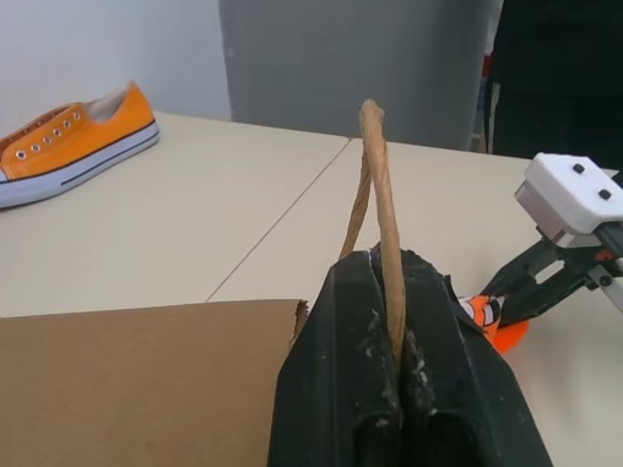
excess range of the surface at [102, 152] relative to the surface at [21, 305]: 22 cm
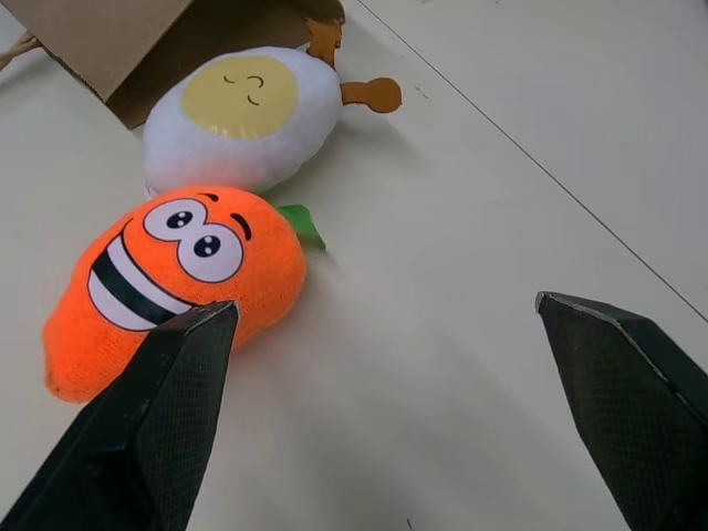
excess range of the surface at [384, 200] relative to the surface at [363, 460]: 6 cm
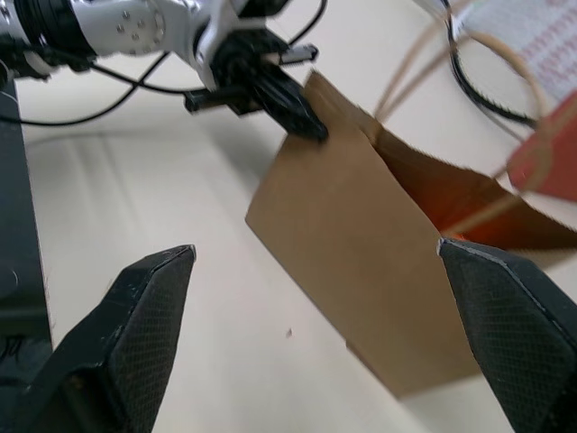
excess range of the surface at [479, 106] relative to the surface at [40, 178]: 22 cm
